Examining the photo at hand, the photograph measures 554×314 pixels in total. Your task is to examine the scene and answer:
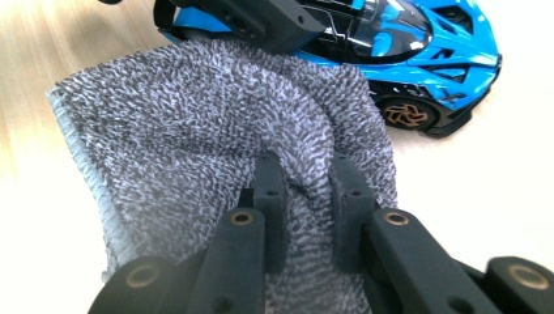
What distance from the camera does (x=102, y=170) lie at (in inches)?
3.18

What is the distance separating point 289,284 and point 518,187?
105mm

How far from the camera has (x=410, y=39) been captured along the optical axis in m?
0.12

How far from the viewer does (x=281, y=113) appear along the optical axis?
0.09m

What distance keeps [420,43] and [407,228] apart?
0.09 meters

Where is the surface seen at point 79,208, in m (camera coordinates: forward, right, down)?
(0.133, -0.093, 0.025)

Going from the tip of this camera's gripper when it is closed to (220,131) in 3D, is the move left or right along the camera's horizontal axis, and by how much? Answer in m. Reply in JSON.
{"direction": "left", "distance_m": 0.026}

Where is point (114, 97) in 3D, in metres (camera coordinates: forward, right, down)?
(0.085, -0.049, -0.018)

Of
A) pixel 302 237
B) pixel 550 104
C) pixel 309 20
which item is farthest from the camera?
pixel 550 104

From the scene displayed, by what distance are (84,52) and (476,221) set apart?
0.717 ft

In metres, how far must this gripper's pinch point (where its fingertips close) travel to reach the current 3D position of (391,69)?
0.06

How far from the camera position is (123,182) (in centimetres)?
8.1

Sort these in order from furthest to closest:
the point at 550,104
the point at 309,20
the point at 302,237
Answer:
the point at 550,104
the point at 309,20
the point at 302,237

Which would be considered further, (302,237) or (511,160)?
(511,160)

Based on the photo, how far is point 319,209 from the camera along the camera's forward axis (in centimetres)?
8.0

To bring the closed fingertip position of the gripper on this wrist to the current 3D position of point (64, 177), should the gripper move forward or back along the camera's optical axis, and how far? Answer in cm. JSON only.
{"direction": "forward", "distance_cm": 2.7}

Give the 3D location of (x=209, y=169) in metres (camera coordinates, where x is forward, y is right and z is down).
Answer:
(0.086, -0.020, 0.004)

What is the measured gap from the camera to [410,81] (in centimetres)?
10.9

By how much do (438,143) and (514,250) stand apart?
4.9 cm

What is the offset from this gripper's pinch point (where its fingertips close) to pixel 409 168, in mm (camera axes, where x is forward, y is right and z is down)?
(10, 49, -2)

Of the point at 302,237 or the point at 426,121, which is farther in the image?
the point at 426,121

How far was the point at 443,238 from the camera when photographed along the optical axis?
0.11 m

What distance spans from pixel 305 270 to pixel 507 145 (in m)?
0.11

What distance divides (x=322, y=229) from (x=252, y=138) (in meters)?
0.03

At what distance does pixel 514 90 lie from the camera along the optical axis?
12.9 centimetres

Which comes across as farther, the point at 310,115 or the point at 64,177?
the point at 64,177

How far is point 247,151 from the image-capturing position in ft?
0.29
